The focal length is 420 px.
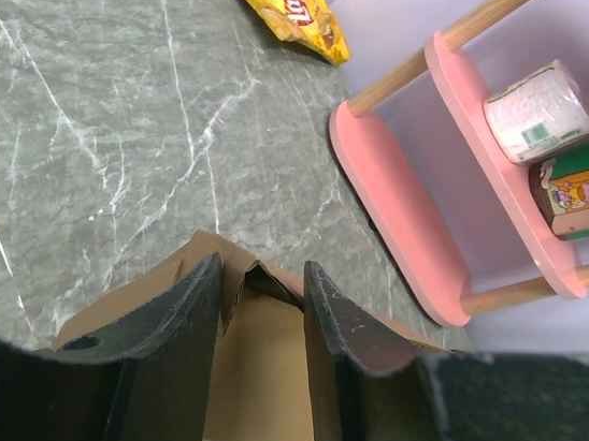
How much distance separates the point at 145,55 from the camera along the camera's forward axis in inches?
17.63

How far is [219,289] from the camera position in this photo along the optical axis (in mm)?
145

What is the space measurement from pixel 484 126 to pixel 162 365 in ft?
1.782

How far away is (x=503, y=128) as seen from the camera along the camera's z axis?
1.739 ft

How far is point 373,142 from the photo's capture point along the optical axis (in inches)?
26.59

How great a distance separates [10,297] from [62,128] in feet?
0.495

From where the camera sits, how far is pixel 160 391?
76mm

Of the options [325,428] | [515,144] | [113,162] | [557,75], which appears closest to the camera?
[325,428]

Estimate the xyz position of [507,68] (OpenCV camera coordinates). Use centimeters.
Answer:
(32.1, -23.0, 64.0)

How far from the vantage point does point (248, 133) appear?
1.695ft

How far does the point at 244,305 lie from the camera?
178 mm

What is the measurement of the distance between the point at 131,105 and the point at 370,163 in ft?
1.181

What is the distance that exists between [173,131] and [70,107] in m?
0.102

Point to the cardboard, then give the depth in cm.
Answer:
(258, 356), 17.7 cm

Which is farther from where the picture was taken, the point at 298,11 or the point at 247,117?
the point at 298,11

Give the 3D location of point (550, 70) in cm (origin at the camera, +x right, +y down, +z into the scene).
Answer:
(29.9, -17.6, 49.8)

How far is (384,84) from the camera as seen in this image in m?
0.613

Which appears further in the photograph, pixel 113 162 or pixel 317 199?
pixel 317 199
